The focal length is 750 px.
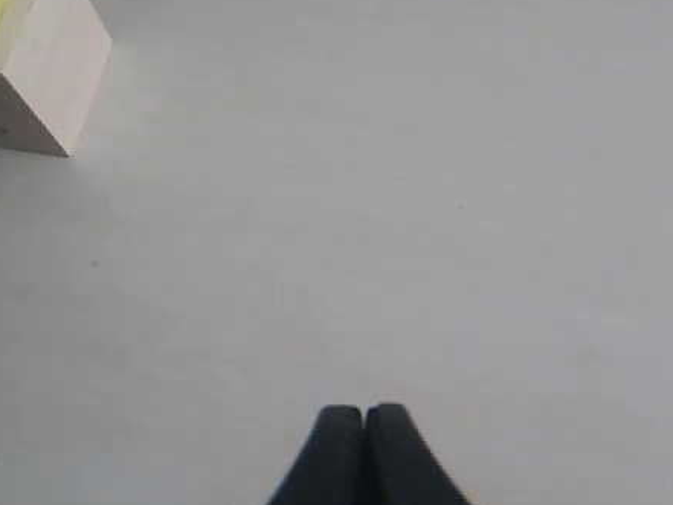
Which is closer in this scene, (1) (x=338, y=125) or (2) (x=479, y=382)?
(2) (x=479, y=382)

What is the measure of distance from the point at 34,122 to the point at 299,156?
0.139 meters

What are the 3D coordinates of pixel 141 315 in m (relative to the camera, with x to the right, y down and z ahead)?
(-0.100, 0.032, 0.390)

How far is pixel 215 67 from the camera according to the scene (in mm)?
445

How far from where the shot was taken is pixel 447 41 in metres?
0.440

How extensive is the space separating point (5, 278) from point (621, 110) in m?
0.345

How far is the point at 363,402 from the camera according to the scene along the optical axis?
36.3cm

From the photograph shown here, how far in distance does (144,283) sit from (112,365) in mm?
45

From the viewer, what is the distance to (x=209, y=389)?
37.2cm

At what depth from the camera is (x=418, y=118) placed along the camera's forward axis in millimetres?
422

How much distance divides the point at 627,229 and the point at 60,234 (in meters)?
0.301

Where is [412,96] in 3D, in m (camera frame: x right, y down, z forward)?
(0.044, -0.089, 0.428)

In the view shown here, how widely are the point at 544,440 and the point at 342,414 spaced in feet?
0.864

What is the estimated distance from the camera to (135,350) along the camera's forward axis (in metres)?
0.383

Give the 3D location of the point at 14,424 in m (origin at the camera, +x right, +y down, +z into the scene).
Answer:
(-0.157, 0.084, 0.374)

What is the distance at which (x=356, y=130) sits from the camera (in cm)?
42.2

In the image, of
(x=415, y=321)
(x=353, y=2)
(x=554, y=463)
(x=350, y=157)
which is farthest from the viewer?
(x=353, y=2)

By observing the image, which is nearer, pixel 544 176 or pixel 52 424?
pixel 52 424

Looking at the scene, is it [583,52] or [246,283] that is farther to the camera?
[583,52]

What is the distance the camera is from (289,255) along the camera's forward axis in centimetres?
39.6

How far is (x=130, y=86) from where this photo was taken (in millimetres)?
445

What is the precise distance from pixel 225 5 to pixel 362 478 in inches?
16.29

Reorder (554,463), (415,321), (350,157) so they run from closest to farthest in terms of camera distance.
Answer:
(554,463), (415,321), (350,157)
